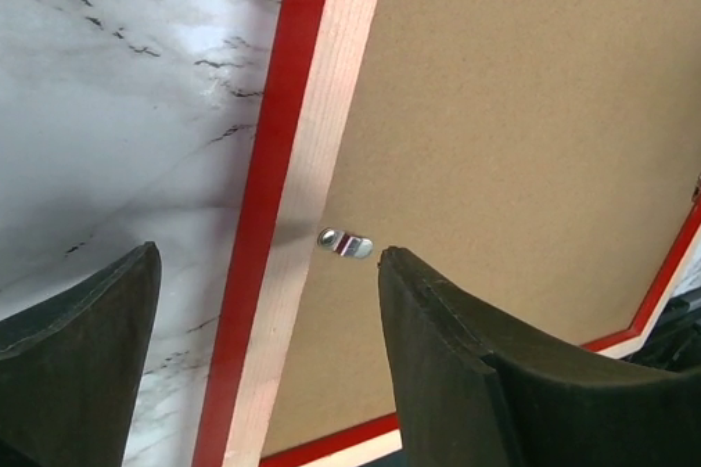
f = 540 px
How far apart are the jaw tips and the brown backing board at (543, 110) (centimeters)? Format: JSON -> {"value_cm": 13.6}
